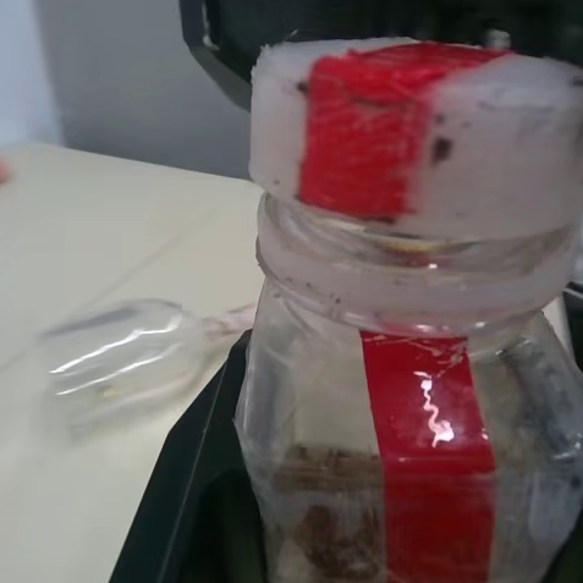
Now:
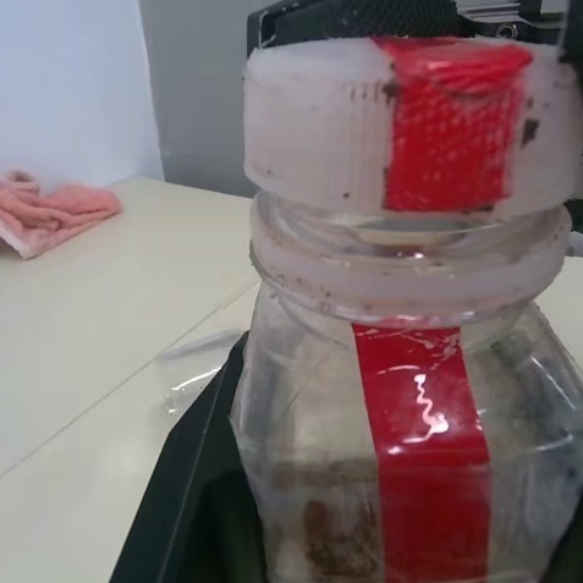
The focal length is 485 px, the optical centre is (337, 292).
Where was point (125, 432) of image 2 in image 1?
[6, 418]
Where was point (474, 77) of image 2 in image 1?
moved
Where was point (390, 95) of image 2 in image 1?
moved
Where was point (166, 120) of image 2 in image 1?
[61, 79]
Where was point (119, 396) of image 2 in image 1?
[0, 379]
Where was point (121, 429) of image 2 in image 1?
[1, 415]
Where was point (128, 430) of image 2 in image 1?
[10, 416]
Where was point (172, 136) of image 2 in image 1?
[69, 97]
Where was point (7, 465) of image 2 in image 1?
out of view
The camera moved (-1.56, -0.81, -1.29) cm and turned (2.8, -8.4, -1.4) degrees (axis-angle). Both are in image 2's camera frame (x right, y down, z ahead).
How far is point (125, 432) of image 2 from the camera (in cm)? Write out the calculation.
In image 1: (6, 418)
Lens distortion: too large to triangulate
Depth ≈ 32.6 cm
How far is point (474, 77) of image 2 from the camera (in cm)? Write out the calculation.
In image 1: it moved, so can't triangulate
Depth ≈ 6.2 cm
